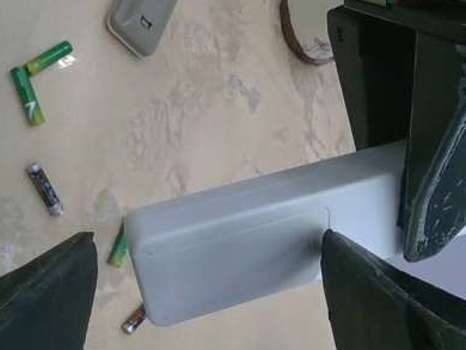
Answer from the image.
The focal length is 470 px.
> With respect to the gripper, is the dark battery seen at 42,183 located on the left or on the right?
left
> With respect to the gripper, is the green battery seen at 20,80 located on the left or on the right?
left
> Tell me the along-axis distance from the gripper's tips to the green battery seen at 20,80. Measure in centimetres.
approximately 18.7 cm
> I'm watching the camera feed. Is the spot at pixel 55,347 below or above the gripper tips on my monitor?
below
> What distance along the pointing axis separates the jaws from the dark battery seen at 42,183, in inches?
approximately 5.3 in
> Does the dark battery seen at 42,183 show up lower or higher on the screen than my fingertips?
higher
